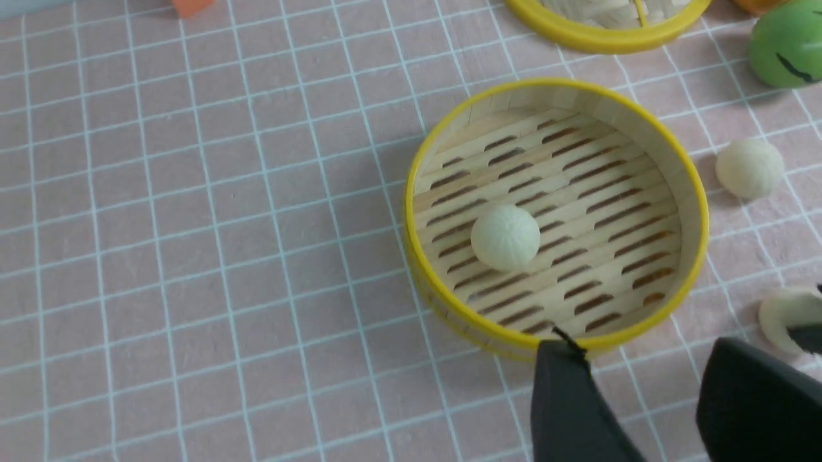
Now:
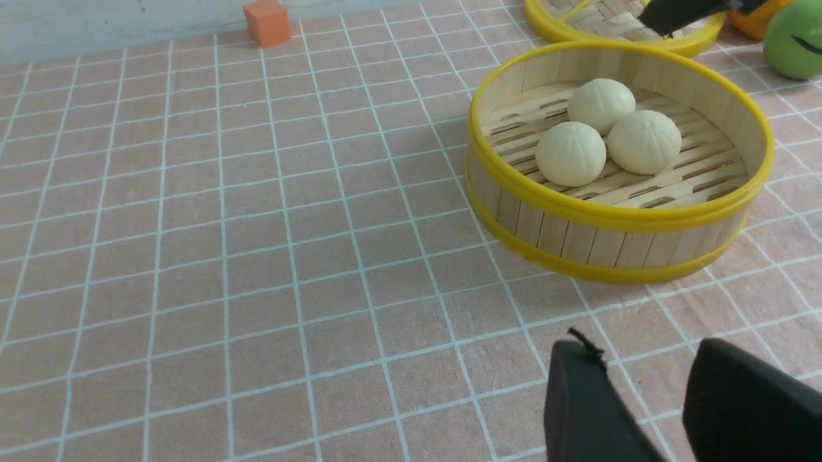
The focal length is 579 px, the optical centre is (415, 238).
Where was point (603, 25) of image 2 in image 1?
[575, 3]
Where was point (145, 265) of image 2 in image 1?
[94, 338]
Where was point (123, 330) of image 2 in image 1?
[84, 416]
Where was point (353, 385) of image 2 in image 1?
out of view
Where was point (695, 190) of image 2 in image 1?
[624, 271]
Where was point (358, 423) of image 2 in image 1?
out of view
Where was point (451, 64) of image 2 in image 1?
[399, 50]
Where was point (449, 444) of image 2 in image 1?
out of view
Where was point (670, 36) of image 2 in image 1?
[649, 18]
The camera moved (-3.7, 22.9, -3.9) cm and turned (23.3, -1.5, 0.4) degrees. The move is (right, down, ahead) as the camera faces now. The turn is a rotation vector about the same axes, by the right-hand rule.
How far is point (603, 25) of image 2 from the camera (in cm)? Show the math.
In image 1: (575, 3)
Lens distortion: small
With the camera's turn undone = (575, 3) rotated by (-23.3, 1.5, -0.4) degrees = (578, 248)
Disparity in y = 248 − 25 = 223 px
Pixels from centre = 248 − 238 = 10 px
Depth = (focal length × move down − pixels from centre × move ahead) ÷ disparity = (579 × 22.9 − 10 × (-3.9)) ÷ 223 = (13259.1 − (-39)) ÷ 223 = 13298.1 ÷ 223 = 59.6 cm
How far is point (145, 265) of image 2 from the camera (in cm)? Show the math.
In image 1: (94, 338)
Lens distortion: small
With the camera's turn undone = (94, 338) rotated by (-23.3, 1.5, -0.4) degrees = (61, 614)
Disparity in y = 614 − 265 = 349 px
Pixels from centre = 614 − 238 = 376 px
Depth = (focal length × move down − pixels from centre × move ahead) ÷ disparity = (579 × 22.9 − 376 × (-3.9)) ÷ 349 = (13259.1 − (-1466.4)) ÷ 349 = 14725.5 ÷ 349 = 42.2 cm
